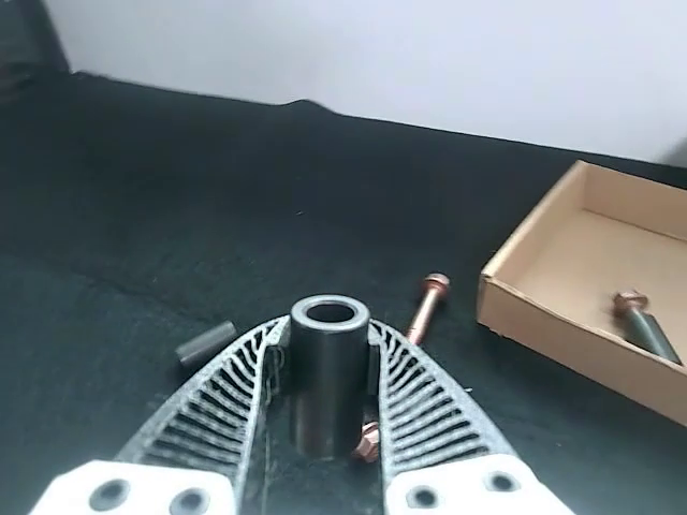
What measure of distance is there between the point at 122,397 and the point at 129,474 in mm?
234

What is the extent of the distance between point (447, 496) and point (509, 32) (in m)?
0.43

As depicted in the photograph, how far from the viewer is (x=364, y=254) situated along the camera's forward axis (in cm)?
36.2

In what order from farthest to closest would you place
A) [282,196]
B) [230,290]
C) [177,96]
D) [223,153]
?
[177,96] > [223,153] > [282,196] > [230,290]

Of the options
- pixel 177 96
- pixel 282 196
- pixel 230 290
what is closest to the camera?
pixel 230 290

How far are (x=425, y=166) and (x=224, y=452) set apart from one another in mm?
396

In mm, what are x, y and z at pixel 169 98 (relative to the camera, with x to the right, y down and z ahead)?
(-233, -201, 611)

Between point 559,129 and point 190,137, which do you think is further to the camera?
point 190,137

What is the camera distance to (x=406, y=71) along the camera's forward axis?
19.12 inches

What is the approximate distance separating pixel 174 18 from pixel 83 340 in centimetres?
42.0

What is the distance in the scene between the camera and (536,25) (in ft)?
1.34

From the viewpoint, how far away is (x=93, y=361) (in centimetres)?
30.2

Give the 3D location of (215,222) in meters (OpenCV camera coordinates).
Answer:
(-0.116, -0.029, 0.404)

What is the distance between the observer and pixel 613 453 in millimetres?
241

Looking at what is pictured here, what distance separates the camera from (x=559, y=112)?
0.45 metres

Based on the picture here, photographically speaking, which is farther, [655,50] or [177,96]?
[177,96]

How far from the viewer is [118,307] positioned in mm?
336

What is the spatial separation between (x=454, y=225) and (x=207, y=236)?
7.78 inches

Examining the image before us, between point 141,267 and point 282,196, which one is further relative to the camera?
point 282,196

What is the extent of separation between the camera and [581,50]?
1.334 ft

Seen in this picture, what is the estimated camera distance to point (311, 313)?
0.13 metres

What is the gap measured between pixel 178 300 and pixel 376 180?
0.662 ft

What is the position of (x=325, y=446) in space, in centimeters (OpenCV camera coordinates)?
(-0.7, 4.9, 12.6)
